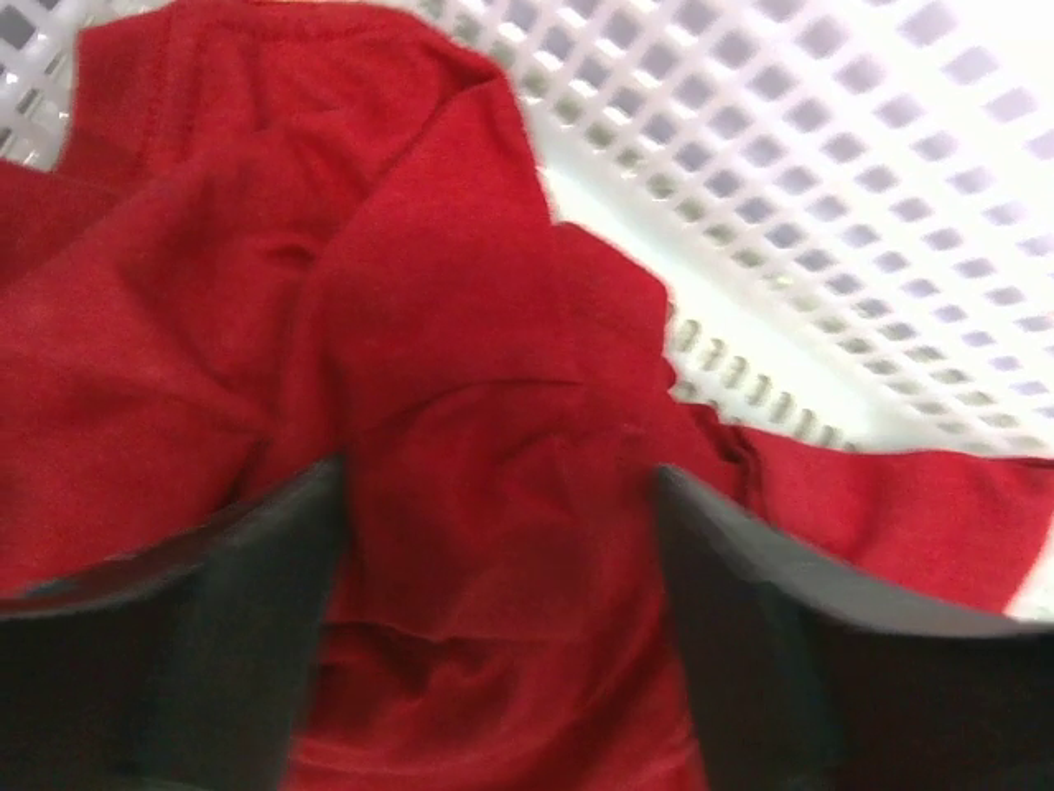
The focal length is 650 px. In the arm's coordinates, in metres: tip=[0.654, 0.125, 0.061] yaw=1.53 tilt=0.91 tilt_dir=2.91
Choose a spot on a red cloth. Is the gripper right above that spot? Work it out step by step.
Red cloth: pixel (287, 256)
Where the gripper would land: (498, 476)
Error right in the image ≈ -0.049 m
Error up in the image ≈ 0.051 m
Image right, in the arm's axes = (cos(yaw), sin(yaw)) = (cos(1.53), sin(1.53)) = (0.041, 0.999)
Image up, in the arm's axes = (-sin(yaw), cos(yaw)) = (-0.999, 0.041)
Move = error right × image right + error up × image up = -0.049 × (0.041, 0.999) + 0.051 × (-0.999, 0.041) = (-0.053, -0.047) m
Goal = tip + move = (0.654, 0.125) + (-0.053, -0.047) = (0.601, 0.078) m
Length of the move = √((-0.053)² + (-0.047)²) = 0.071 m
Lined up (within 0.02 m)? 0.071 ≥ 0.02, so no
